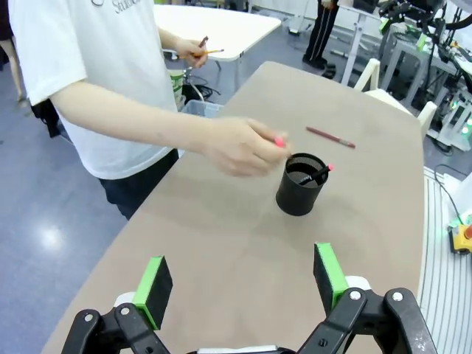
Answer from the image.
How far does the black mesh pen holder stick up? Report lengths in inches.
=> about 3.8 inches
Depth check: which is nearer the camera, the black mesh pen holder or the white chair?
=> the black mesh pen holder
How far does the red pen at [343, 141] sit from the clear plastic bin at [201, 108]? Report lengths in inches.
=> about 58.0 inches
